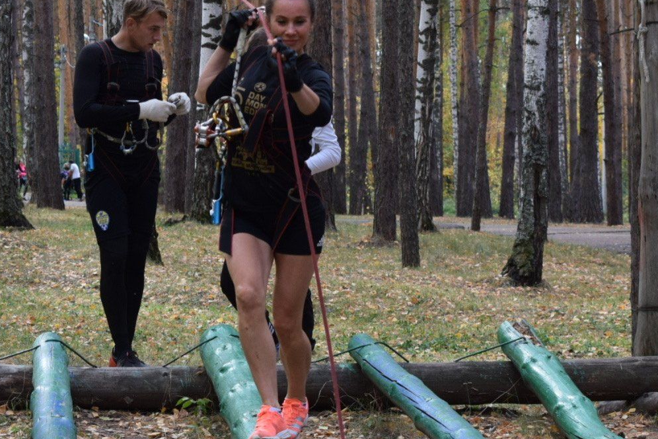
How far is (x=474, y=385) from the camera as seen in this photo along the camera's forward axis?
6337 mm

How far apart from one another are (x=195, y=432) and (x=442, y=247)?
1213cm

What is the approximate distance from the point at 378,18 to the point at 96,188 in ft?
111

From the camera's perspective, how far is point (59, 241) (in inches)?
569

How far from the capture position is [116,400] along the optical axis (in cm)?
612

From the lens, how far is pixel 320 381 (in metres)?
6.21

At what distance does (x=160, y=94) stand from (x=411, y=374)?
2.38 metres

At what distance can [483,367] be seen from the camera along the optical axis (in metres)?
6.38

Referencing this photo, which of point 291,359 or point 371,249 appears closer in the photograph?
point 291,359

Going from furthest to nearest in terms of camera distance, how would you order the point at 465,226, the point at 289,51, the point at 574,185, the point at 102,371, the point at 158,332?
the point at 574,185
the point at 465,226
the point at 158,332
the point at 102,371
the point at 289,51

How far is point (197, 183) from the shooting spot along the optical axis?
60.2 feet

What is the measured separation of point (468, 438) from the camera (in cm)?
506

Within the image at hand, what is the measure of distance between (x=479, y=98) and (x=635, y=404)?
1193 inches

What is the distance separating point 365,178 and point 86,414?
1137 inches

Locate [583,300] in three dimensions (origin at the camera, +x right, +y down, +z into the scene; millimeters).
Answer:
(2938, 933, 11837)

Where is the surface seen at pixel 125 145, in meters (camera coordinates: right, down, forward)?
(-1.23, -0.45, 6.24)

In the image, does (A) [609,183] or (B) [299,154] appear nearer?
(B) [299,154]

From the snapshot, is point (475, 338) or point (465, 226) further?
point (465, 226)

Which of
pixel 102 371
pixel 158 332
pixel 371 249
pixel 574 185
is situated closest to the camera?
pixel 102 371

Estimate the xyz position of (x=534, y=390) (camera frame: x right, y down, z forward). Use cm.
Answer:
(123, 102, 616)

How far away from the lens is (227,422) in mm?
5483

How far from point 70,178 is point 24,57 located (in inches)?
299

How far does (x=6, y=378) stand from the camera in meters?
6.05
